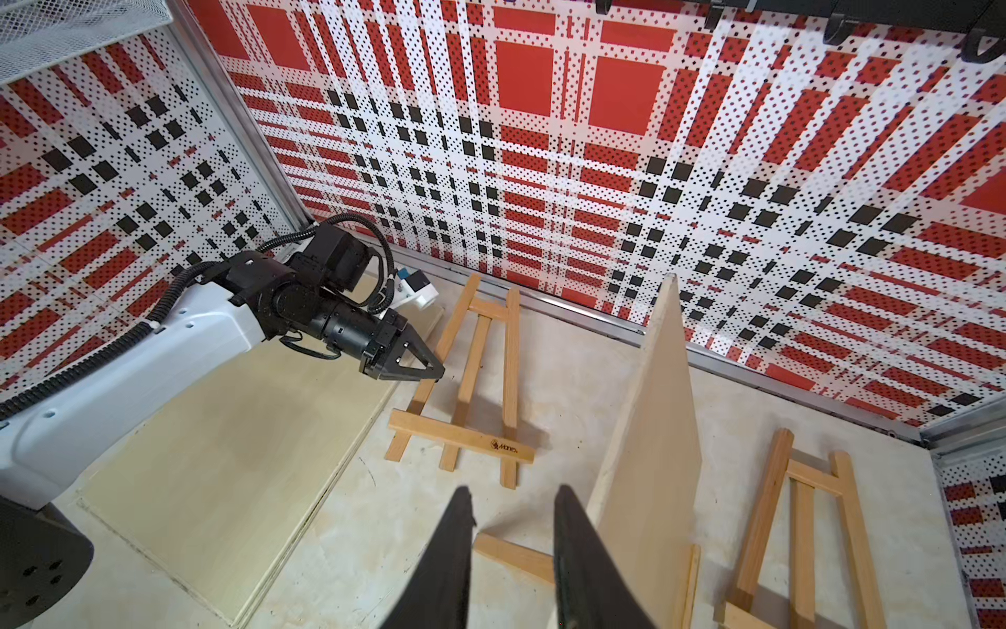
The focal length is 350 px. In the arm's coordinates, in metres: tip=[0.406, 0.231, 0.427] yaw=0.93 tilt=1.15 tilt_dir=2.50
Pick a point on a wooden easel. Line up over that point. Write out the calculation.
Wooden easel: at (406, 422)
Where the gripper would land: (506, 593)
Error right in the picture ≈ -0.137 m
Error up in the picture ≈ 0.170 m
Picture right, in the arm's axes = (cos(yaw), sin(yaw)) = (cos(0.93), sin(0.93)) = (0.598, 0.802)
Picture up, in the arm's axes = (-sin(yaw), cos(yaw)) = (-0.802, 0.598)
Move = error right × picture right + error up × picture up = -0.137 × (0.598, 0.802) + 0.170 × (-0.802, 0.598) = (-0.218, -0.008) m
New position = tip + move = (0.406, 0.231) + (-0.218, -0.008) = (0.188, 0.223) m
Length of the move = √((-0.218)² + (-0.008)²) = 0.218 m
Lined up before moving (within 0.02 m)? 0.218 ≥ 0.02, so no
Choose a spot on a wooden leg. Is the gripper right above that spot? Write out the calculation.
Wooden leg: at (448, 459)
Where the gripper would land: (506, 593)
Error right in the picture ≈ -0.081 m
Error up in the picture ≈ 0.138 m
Picture right, in the arm's axes = (cos(yaw), sin(yaw)) = (cos(0.93), sin(0.93)) = (0.598, 0.802)
Picture up, in the arm's axes = (-sin(yaw), cos(yaw)) = (-0.802, 0.598)
Move = error right × picture right + error up × picture up = -0.081 × (0.598, 0.802) + 0.138 × (-0.802, 0.598) = (-0.159, 0.018) m
New position = tip + move = (0.406, 0.231) + (-0.159, 0.018) = (0.247, 0.249) m
Length of the move = √((-0.159)² + 0.018²) = 0.160 m
Lined up (within 0.02 m)? 0.160 ≥ 0.02, so no
